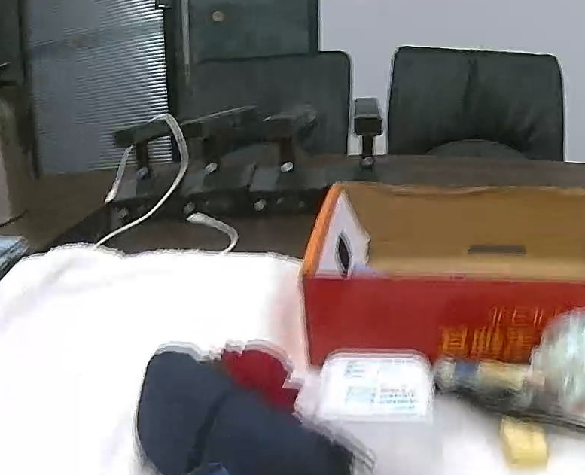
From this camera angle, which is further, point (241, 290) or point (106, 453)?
point (241, 290)

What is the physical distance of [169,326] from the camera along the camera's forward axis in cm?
43.3

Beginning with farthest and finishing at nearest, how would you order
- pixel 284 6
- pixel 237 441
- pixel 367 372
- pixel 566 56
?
1. pixel 284 6
2. pixel 566 56
3. pixel 367 372
4. pixel 237 441

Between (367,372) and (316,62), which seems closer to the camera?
(367,372)

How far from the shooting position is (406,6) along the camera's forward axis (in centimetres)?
267.9

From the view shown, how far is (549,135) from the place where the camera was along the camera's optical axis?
4.470ft

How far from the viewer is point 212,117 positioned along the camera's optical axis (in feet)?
2.25

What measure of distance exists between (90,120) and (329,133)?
7.598ft

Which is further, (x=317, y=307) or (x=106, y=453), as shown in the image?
(x=317, y=307)

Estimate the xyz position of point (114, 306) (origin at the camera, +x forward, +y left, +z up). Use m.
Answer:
(0.475, 0.157, -0.055)

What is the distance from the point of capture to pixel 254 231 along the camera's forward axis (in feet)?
2.17

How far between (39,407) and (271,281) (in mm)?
225

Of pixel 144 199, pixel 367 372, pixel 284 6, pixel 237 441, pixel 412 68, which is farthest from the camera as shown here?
pixel 284 6

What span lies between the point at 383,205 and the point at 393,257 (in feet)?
0.17

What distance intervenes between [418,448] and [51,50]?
365.1 centimetres

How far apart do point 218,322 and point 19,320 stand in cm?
19.4

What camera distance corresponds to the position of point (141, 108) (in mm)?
3218

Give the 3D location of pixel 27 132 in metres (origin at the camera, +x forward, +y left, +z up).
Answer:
(0.883, 0.459, 0.191)

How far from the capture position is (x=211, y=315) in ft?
1.46

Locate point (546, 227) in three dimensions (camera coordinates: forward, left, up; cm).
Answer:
(51.2, -24.6, 1.5)

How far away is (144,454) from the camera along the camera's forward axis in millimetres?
280

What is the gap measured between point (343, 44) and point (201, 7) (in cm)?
84.0

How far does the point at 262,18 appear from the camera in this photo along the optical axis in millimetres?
2905
